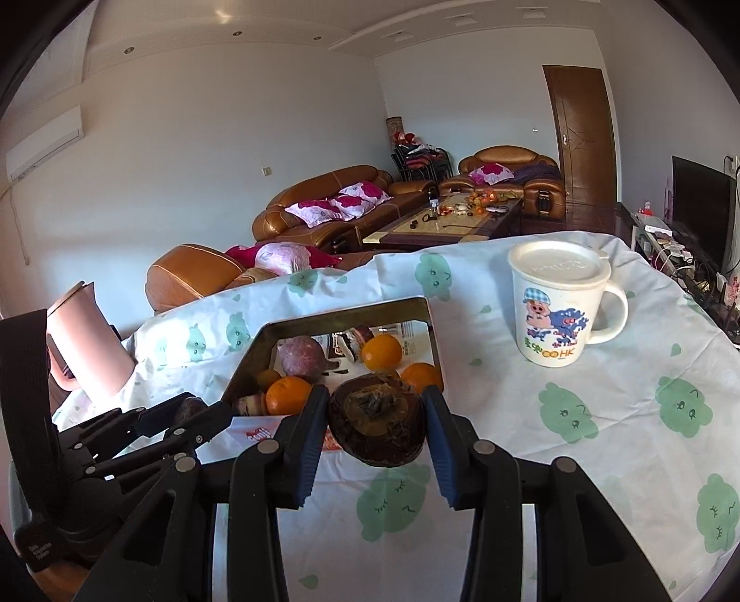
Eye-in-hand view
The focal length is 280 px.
### For the log: distance between the dark fruit at [376, 415] and the white mug at [561, 281]? [cm]
17.5 centimetres

### I'm trying to figure out if the dark fruit at [376, 415] or the white mug at [561, 281] is closer to the camera. Which?
The dark fruit

### Give me the width of the dark fruit at [376, 415], please. [cm]
3.8 centimetres

